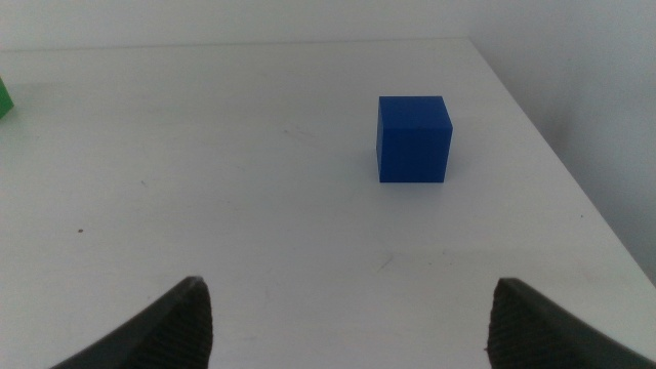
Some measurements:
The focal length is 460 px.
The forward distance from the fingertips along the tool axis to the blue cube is 23 centimeters.
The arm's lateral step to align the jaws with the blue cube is 6 centimeters right.
